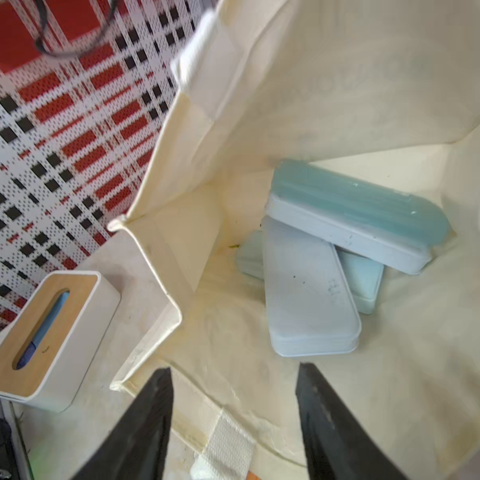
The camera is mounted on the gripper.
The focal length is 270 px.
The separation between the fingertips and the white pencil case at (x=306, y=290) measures 18.1 cm.
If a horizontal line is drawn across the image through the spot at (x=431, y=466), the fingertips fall above it.
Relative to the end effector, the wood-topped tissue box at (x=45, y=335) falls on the left.
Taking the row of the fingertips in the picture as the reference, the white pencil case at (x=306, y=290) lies above it.
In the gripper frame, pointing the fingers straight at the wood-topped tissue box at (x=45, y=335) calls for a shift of 27.4 cm left and 20.8 cm down.
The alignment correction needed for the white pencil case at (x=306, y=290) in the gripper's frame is 7.1 cm right and 7.3 cm down.
